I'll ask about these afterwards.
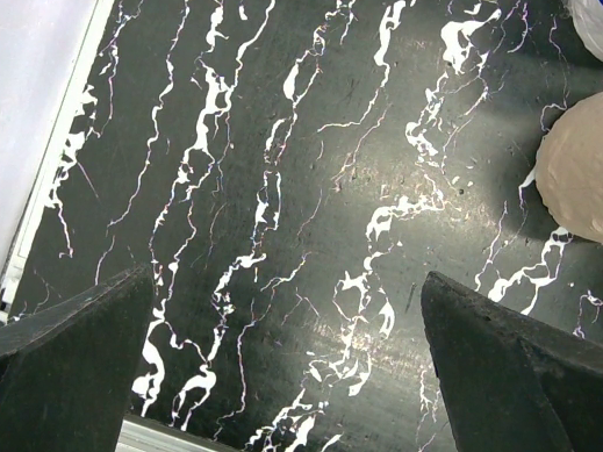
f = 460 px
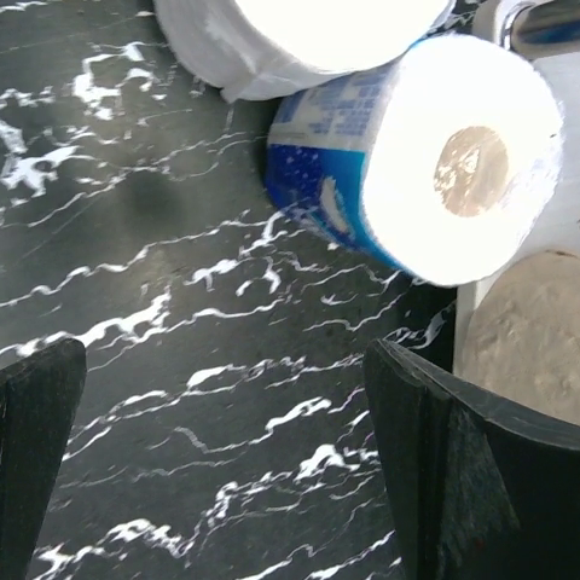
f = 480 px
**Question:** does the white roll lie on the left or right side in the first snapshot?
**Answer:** right

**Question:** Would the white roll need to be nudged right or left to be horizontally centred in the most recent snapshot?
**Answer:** left

